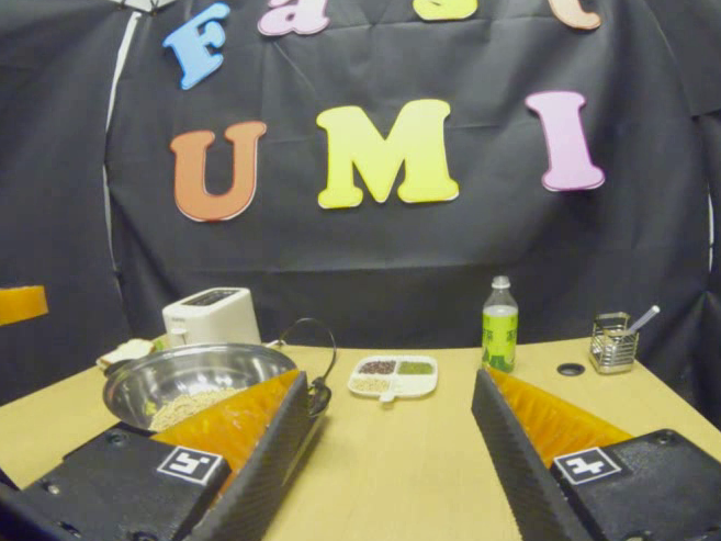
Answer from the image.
If you measured straight from the surface at [500, 306] to the surface at [299, 220] with a ruler, what would you get?
557 mm

The surface at [428, 291]: more than 2000 mm from the lens or not?
nope

what depth is the surface at [224, 70] at
850 mm

